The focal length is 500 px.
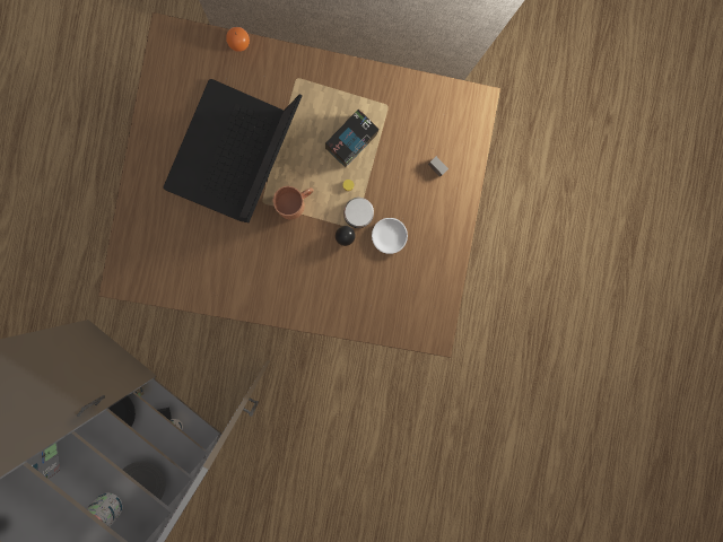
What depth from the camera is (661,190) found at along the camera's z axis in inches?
89.88

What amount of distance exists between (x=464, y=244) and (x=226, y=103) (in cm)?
78.5

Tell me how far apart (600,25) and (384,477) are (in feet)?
7.396

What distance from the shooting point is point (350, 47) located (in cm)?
191.7

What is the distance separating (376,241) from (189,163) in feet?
1.854

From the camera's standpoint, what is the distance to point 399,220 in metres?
1.415

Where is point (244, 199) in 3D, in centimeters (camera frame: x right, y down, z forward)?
(-32.7, -20.1, 138.8)

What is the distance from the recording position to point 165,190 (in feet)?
4.506

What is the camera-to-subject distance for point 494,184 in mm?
2222

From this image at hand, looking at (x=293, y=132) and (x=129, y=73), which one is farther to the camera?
(x=129, y=73)

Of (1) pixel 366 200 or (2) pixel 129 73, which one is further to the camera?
(2) pixel 129 73

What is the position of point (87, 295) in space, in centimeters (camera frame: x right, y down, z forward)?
(-115.4, 10.2, 209.1)

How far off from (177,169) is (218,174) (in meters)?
0.111

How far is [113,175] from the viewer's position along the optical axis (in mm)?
2096

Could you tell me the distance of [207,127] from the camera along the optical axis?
1.379 metres

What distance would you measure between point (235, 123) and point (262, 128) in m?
0.075

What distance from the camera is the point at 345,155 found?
53.46 inches

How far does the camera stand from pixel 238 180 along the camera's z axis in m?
1.386

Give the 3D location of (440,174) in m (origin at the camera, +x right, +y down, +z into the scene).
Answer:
(0.225, -0.277, 1.425)

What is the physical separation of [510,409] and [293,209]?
143.8cm
